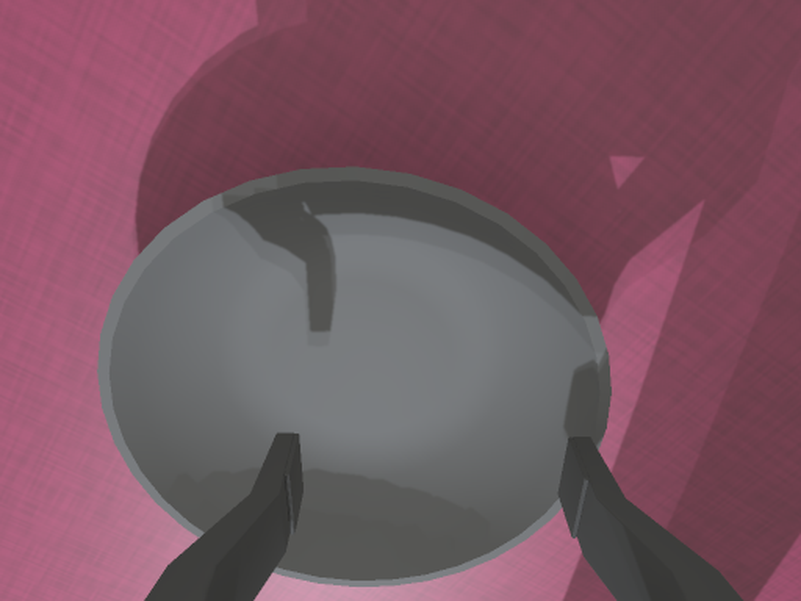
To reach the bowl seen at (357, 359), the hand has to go left.
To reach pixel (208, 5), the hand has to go left.
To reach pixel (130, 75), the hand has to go left.
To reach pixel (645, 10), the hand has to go right.
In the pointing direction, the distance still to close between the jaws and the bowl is 3 cm.
